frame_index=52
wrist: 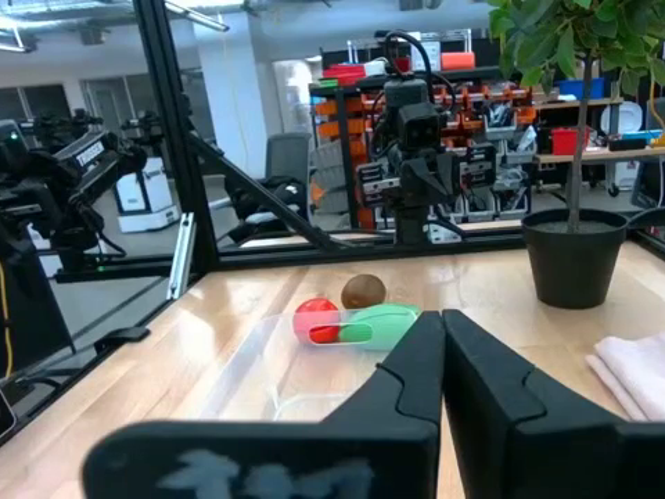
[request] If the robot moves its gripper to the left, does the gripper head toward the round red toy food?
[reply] Yep.
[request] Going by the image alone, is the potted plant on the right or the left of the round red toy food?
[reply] Right.
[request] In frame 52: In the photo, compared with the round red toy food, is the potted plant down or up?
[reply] Up.
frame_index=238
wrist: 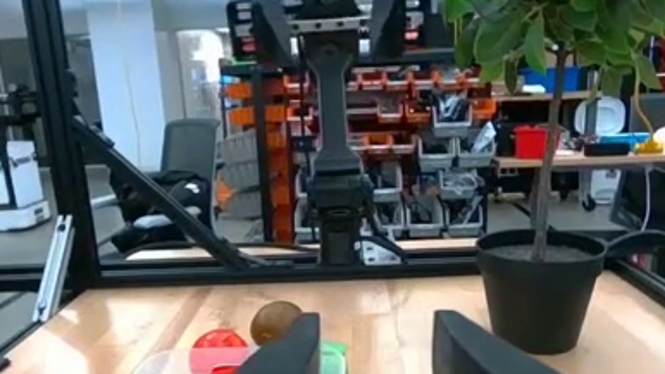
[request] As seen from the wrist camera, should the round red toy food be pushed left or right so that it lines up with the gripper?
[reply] Right.
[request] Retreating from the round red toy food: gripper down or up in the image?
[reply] Up.
